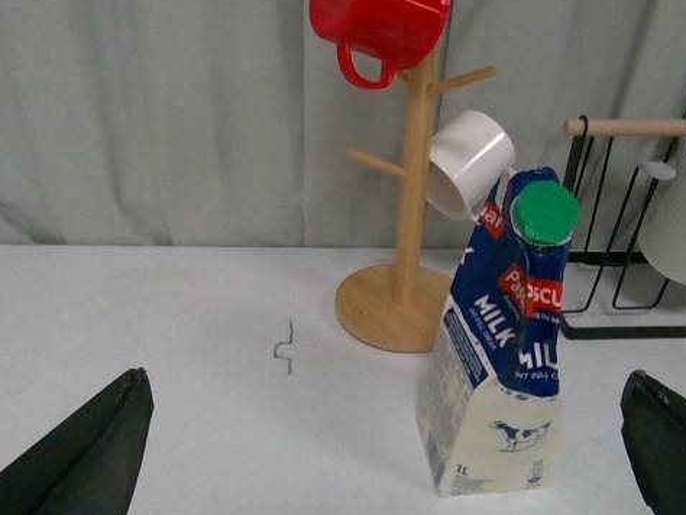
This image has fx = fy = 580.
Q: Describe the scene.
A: A wooden stand with a red mug and a white mug hanging on it sits on a white surface, with a blue and white milk carton in front. A black rack with a wooden handle is on the right, and a pale curtain hangs behind. Two dark gripper fingers show at the lower left and right edges.
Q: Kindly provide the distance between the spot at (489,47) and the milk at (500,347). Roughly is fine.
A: 285 mm
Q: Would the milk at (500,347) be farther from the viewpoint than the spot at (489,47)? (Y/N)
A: N
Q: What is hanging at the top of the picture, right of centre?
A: It is a red mug hanging on a wooden stand.
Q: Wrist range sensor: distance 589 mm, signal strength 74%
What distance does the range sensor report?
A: 589 mm
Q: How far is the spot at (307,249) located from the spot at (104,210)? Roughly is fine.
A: 219 mm
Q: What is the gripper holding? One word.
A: Nothing
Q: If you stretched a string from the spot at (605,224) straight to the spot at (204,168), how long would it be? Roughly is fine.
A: 410 mm
